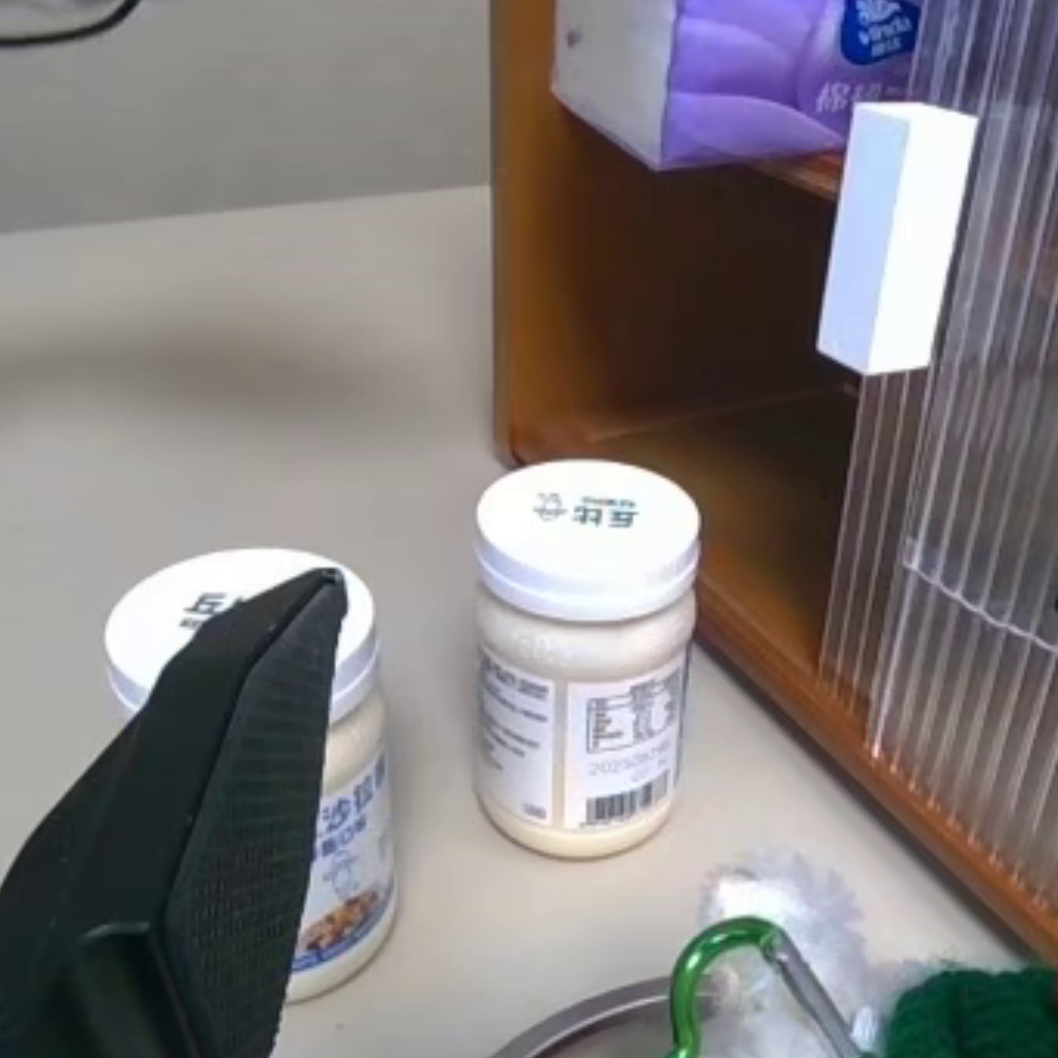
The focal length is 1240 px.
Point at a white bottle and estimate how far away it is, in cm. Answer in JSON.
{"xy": [591, 553], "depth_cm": 28.6}
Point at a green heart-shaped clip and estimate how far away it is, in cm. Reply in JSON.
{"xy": [727, 935], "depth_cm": 20.7}
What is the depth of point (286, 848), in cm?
9.1
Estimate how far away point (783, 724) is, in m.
0.364
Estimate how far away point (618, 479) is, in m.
0.312
